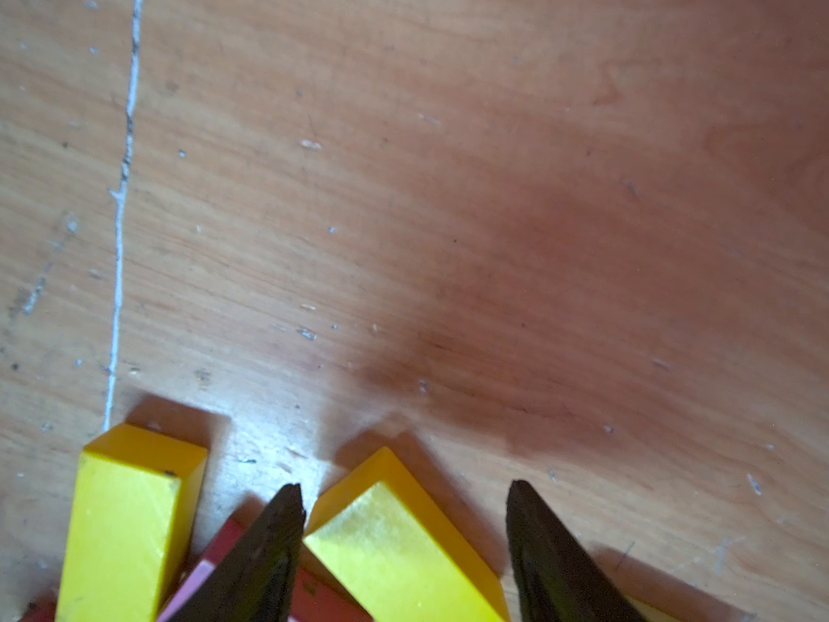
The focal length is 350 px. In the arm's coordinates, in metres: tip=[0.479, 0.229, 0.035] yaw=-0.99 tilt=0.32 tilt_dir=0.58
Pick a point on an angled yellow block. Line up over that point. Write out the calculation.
Angled yellow block: at (393, 550)
Going straight down, the gripper lands at: (410, 490)
Gap right in the picture ≈ -0.005 m
Gap up in the picture ≈ -0.016 m
Picture right, in the arm's axes = (cos(yaw), sin(yaw)) = (cos(-0.99), sin(-0.99)) = (0.549, -0.836)
Picture up, in the arm's axes = (-sin(yaw), cos(yaw)) = (0.836, 0.549)
Move = gap right × picture right + gap up × picture up = -0.005 × (0.549, -0.836) + (-0.016) × (0.836, 0.549) = (-0.016, -0.005) m
Target = tip + move = (0.479, 0.229) + (-0.016, -0.005) = (0.463, 0.224) m
Distance to move = √((-0.016)² + (-0.005)²) = 0.017 m
Lined up to begin with (within 0.02 m)? 0.017 < 0.02, so yes
